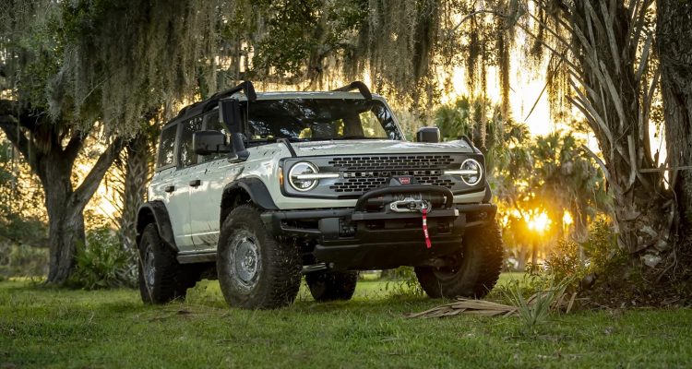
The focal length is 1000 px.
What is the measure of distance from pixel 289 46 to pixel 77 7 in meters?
3.29

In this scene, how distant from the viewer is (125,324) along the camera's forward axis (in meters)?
8.05

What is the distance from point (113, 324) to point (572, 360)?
4083mm

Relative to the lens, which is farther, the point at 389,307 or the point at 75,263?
the point at 75,263

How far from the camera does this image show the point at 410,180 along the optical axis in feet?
28.2

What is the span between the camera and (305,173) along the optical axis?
27.5 feet

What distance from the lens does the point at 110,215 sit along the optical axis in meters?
25.0

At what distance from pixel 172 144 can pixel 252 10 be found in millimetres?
3085

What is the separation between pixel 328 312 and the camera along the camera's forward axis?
9094 millimetres

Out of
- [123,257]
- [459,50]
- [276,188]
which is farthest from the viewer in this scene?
[123,257]

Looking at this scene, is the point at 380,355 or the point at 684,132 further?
the point at 684,132

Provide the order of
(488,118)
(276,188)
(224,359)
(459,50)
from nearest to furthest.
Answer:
(224,359), (276,188), (459,50), (488,118)

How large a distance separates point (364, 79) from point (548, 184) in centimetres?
2779

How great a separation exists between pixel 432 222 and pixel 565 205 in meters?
31.7

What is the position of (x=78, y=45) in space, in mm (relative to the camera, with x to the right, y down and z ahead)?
(-3362, -1748, 12586)

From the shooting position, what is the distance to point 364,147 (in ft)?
28.6

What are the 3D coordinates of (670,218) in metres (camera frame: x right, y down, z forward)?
(2.82, 0.29, 8.70)

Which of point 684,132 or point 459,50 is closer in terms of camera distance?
point 684,132

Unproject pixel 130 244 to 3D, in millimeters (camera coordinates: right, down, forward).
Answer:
(-4686, 1294, 21750)

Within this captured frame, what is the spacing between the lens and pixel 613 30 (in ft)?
29.8

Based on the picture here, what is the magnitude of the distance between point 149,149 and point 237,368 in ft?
55.2

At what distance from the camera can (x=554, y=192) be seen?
39688 mm

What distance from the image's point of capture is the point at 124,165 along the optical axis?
72.5ft
